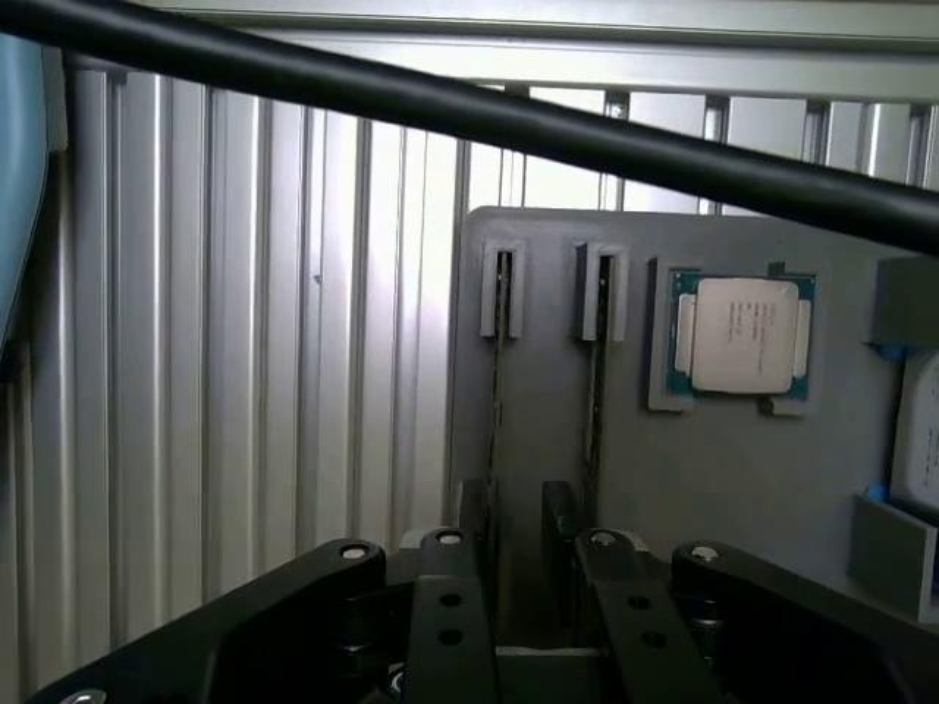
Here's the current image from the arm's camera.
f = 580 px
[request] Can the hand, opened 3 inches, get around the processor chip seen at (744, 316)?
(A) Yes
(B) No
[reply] A
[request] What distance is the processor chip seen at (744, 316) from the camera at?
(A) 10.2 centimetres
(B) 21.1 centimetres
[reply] B
